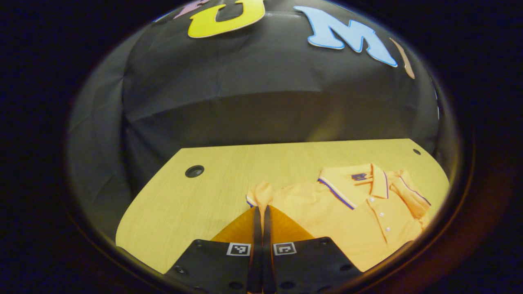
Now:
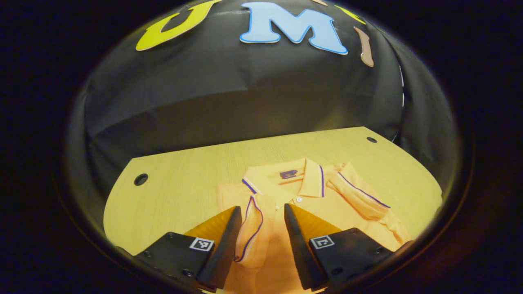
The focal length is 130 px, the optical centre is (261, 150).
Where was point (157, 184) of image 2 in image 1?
[215, 178]
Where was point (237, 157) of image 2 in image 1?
[308, 157]
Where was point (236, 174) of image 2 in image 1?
[311, 174]
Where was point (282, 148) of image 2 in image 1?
[348, 152]
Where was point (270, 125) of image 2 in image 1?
[335, 128]
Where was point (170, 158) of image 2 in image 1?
[230, 151]
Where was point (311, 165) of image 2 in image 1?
[377, 170]
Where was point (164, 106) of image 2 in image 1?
[228, 97]
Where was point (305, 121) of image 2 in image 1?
[364, 128]
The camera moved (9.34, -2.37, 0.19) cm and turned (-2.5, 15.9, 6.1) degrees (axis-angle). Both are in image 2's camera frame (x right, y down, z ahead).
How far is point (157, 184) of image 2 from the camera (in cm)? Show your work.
Same point in image 1: (215, 178)
Lens distortion: too large to triangulate
Depth by eye ≈ 24.1 cm
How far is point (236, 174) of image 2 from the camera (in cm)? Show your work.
Same point in image 1: (311, 174)
Lens distortion: too large to triangulate
Depth by eye ≈ 28.4 cm
